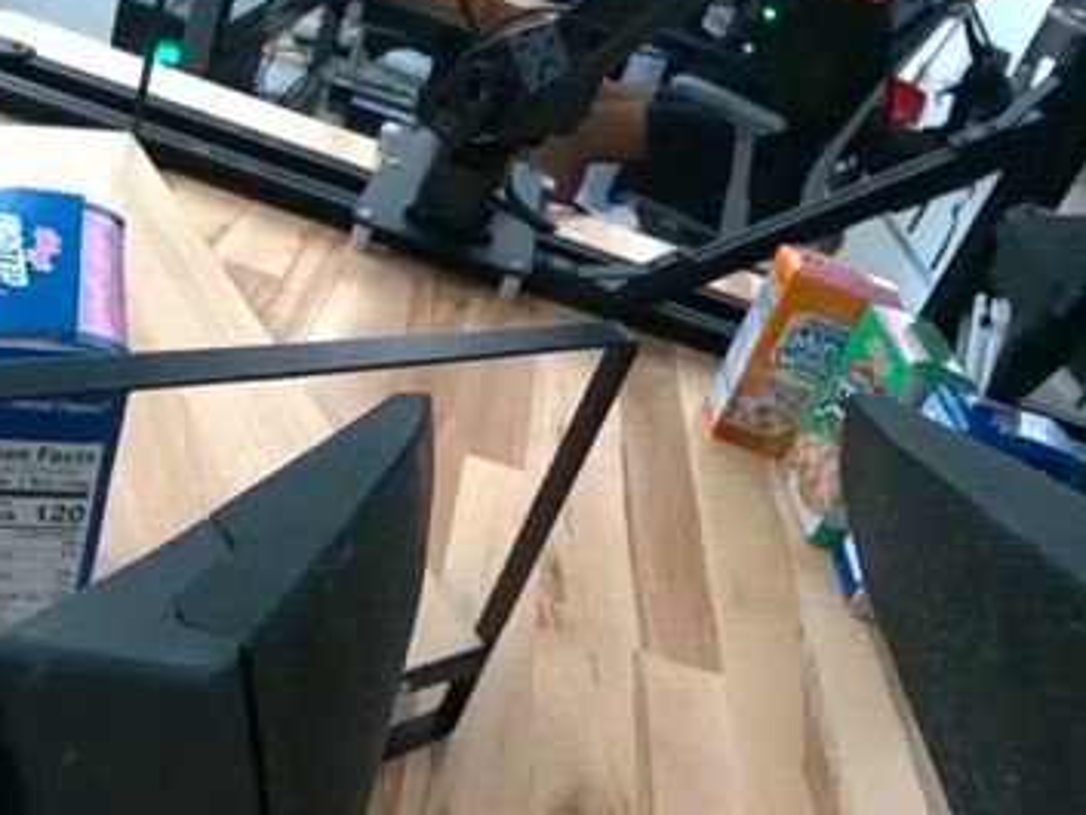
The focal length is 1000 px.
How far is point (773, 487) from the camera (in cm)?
60.6
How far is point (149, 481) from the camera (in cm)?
36.5
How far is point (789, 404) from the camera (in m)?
0.618
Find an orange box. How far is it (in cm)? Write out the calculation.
Position in the image: (816, 293)
Opposite edges: (755, 446), (845, 264)
Apparent span = sqrt((845 - 755)^2 + (446 - 264)^2) = 203 px
Real span: about 12.8 cm
Depth = focal length * real span / apparent span = 1000 * 12.8 / 203 = 63.1 cm
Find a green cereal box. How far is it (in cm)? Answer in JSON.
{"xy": [893, 364], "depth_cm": 53.9}
